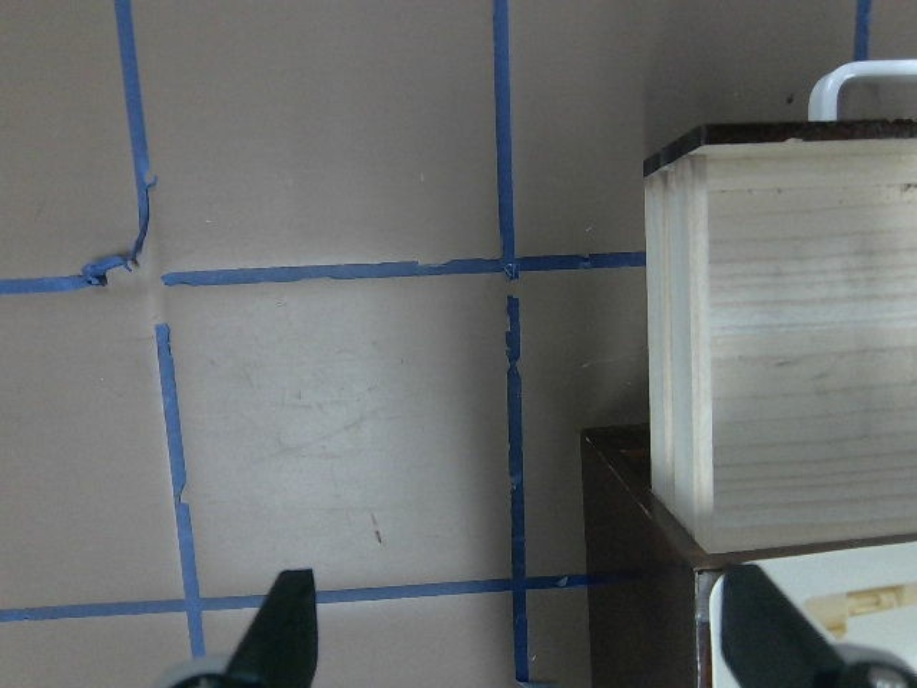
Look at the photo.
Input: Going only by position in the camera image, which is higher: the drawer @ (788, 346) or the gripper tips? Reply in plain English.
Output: In the camera image, the drawer @ (788, 346) appears higher than the gripper tips.
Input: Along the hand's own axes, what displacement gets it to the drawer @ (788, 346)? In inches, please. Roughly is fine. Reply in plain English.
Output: Approximately 6 inches to the right, 1 inch up and 8 inches forward.
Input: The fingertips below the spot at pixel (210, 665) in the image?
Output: No.
